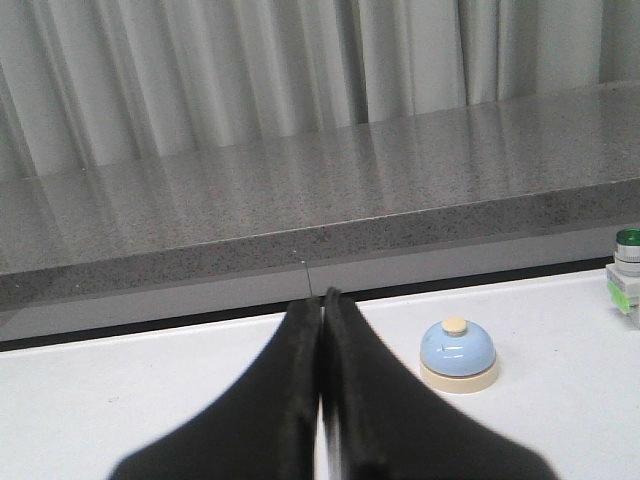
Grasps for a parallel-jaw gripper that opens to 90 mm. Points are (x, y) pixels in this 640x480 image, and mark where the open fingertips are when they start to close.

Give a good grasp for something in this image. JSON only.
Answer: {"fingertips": [[405, 360], [513, 358]]}

